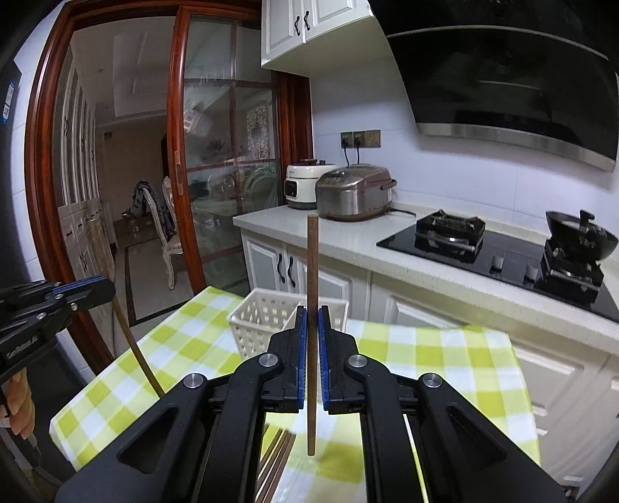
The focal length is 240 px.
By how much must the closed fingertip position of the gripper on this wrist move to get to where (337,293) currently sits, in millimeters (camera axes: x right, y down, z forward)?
(84, 88, 648)

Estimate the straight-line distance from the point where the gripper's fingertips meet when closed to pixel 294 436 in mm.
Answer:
250

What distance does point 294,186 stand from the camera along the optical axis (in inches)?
44.55

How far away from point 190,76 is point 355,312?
4.436 feet

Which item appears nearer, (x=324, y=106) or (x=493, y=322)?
(x=493, y=322)

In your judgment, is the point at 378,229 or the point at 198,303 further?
the point at 378,229

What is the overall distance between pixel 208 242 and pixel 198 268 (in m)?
0.155

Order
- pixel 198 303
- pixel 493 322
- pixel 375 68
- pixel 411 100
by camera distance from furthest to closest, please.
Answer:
1. pixel 375 68
2. pixel 411 100
3. pixel 198 303
4. pixel 493 322

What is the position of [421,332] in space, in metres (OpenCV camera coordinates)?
(0.230, 0.160, 0.443)

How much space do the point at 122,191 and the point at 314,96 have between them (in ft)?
15.212

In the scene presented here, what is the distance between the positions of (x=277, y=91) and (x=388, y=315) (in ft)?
4.628

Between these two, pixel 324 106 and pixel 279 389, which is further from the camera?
pixel 324 106

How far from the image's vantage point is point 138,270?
2.613 metres

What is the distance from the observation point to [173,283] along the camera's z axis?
211.4 cm

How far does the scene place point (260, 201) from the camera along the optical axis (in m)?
1.436

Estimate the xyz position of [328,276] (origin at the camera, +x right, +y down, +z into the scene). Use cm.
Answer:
(5.8, 6.7, 78.5)

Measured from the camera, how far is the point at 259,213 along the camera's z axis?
118.3 centimetres

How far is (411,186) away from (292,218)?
22.97 inches

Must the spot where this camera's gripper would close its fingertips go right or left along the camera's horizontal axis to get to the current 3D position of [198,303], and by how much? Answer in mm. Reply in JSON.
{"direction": "left", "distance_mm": 306}

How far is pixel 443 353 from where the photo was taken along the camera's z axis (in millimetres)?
379

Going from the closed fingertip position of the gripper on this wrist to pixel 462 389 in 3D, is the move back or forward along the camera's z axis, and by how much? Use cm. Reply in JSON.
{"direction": "forward", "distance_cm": 16.4}

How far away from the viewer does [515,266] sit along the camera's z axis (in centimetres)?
46.2

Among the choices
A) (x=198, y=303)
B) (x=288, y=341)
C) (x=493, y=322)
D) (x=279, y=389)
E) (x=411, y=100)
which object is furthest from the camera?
(x=411, y=100)

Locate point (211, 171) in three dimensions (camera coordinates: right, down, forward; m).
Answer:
(-0.532, -0.447, 1.140)

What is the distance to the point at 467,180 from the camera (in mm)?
819

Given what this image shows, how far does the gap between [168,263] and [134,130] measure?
3.742m

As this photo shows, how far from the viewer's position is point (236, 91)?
1077mm
